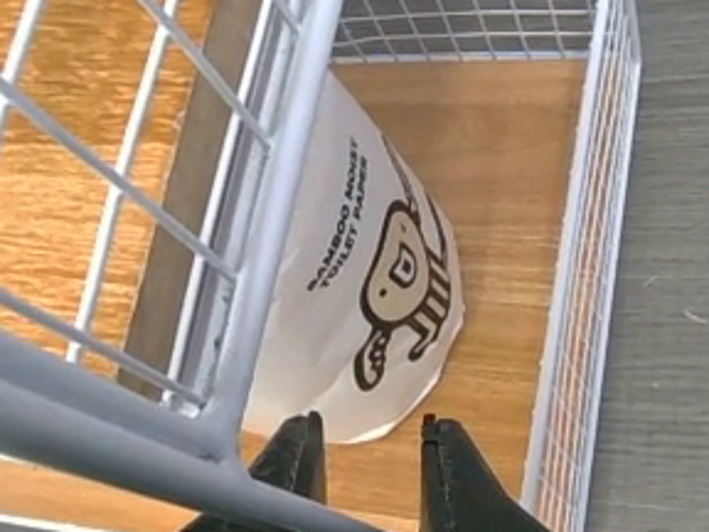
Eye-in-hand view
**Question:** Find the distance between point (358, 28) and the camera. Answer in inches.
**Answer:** 15 inches

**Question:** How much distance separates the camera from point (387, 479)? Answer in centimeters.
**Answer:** 32 centimeters

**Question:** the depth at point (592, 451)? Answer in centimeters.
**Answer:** 31 centimeters

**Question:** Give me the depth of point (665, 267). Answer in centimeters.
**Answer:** 32 centimeters

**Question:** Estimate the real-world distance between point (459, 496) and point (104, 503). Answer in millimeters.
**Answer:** 278 millimeters

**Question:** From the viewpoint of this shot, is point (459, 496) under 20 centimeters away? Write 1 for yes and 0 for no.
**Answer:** 1

